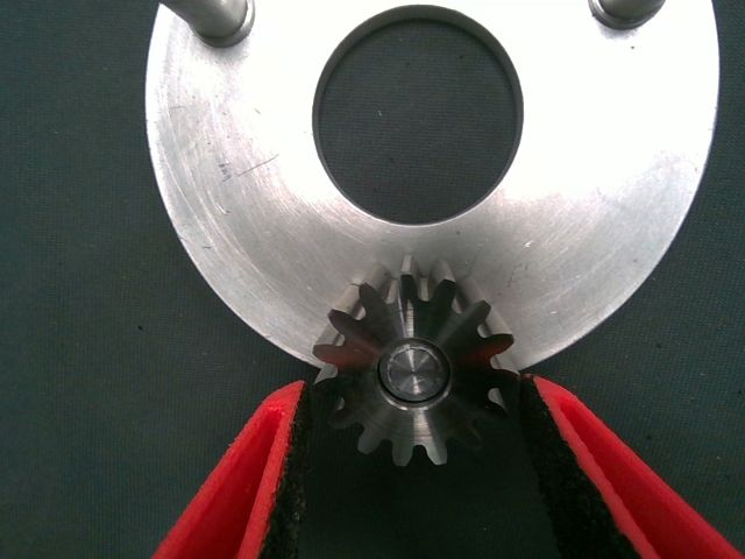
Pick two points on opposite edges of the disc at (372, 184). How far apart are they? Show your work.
Actual span ≈ 13.4 cm
Endpoints: (158, 184), (697, 184)
Span in pixels = 697 − 158 = 539 px
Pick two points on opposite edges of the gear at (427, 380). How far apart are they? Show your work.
Actual span ≈ 3.6 cm
Endpoints: (347, 305), (473, 423)
Span in pixels = √((473 − 347)² + (423 − 305)²) = 173 px
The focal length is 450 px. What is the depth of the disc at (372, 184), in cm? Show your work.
Distance from the camera = focal length × actual span / span in pixels = 450 × 13.4 / 539 = 11.2 cm
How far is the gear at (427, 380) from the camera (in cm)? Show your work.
Distance from the camera = focal length × actual span / span in pixels = 450 × 3.6 / 173 = 9.4 cm
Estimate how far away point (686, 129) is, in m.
0.103
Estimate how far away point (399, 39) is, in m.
0.110
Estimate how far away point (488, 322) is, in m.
0.089
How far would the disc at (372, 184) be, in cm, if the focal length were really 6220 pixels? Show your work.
Distance from the camera = focal length × actual span / span in pixels = 6220 × 13.4 / 539 = 154.6 cm
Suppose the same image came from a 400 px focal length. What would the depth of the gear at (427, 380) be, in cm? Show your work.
Distance from the camera = focal length × actual span / span in pixels = 400 × 3.6 / 173 = 8.3 cm
